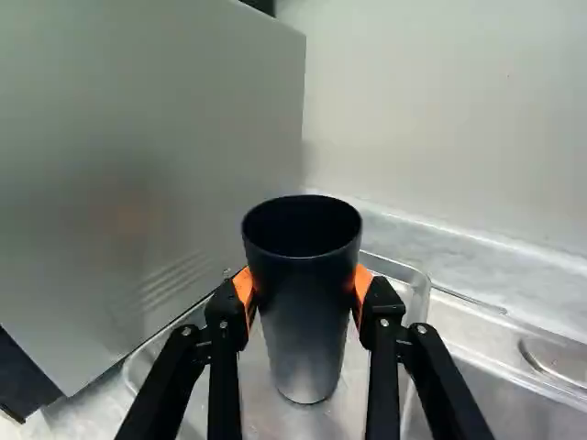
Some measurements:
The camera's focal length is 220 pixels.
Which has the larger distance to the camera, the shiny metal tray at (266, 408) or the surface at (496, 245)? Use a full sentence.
Between the shiny metal tray at (266, 408) and the surface at (496, 245), the greater distance from the camera belongs to the surface at (496, 245).

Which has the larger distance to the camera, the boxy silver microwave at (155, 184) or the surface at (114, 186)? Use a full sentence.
Between the boxy silver microwave at (155, 184) and the surface at (114, 186), the greater distance from the camera belongs to the boxy silver microwave at (155, 184).

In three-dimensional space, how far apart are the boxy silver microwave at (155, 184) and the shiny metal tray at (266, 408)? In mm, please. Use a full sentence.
The segment joining the boxy silver microwave at (155, 184) and the shiny metal tray at (266, 408) has a length of 218 millimetres.

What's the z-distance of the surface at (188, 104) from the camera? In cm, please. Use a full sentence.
The surface at (188, 104) sits 18.1 centimetres from the camera.

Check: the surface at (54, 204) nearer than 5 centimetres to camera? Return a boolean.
false

